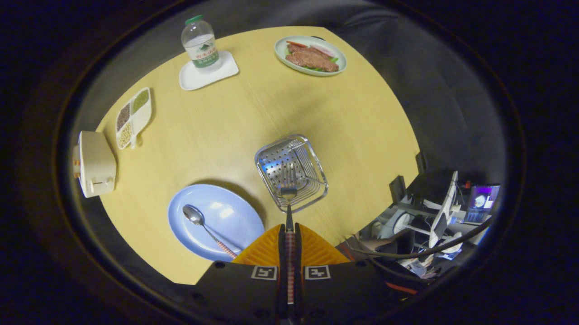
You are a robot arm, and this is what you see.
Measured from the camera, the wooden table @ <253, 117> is twenty-seven centimetres away.
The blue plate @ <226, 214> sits twenty-six centimetres from the camera.
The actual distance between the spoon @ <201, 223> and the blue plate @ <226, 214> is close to six centimetres.
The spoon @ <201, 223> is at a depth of twenty-four centimetres.
